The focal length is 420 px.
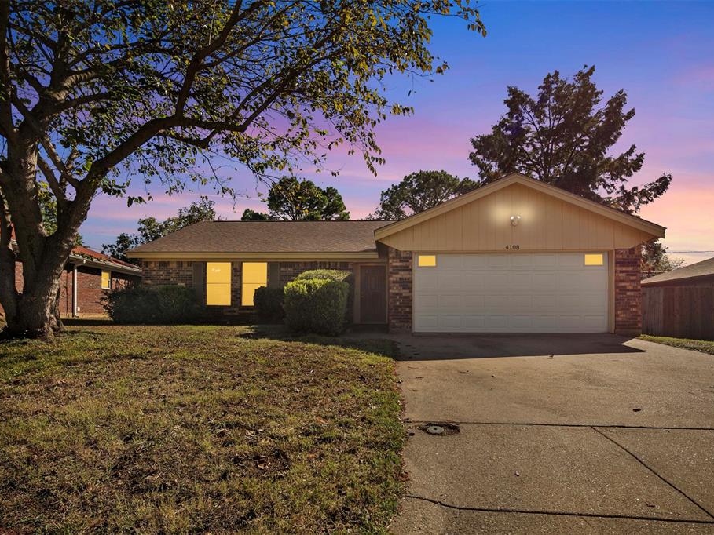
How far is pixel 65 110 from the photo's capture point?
349 inches

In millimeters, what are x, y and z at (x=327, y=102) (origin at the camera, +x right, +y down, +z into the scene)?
(-604, -3354, 8589)

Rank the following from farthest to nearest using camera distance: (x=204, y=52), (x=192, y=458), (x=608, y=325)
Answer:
1. (x=608, y=325)
2. (x=204, y=52)
3. (x=192, y=458)

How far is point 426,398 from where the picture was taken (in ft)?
18.3

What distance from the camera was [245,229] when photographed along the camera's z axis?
1899 centimetres

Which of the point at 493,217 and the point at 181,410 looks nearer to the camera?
the point at 181,410

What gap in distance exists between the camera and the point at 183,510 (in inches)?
111

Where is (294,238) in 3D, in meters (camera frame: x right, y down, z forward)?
(-2.57, -1.18, 17.37)

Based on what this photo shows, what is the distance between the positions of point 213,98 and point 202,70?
0.61 m

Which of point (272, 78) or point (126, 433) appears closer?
point (126, 433)

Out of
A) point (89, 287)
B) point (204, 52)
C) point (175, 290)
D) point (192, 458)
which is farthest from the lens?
point (89, 287)

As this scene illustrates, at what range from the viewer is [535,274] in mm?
12131

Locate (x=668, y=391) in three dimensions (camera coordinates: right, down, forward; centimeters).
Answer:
(438, 175, 594)

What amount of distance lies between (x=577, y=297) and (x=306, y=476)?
11077mm

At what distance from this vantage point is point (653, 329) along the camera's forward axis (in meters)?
15.4

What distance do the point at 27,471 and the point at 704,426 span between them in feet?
21.1

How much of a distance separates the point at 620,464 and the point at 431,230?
9.20m

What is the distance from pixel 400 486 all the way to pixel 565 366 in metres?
5.67

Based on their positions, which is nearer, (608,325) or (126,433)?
(126,433)

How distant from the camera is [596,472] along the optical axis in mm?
3496

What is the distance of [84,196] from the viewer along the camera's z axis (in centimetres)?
870

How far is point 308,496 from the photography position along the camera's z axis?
2.99 m

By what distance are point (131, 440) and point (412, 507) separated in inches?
102
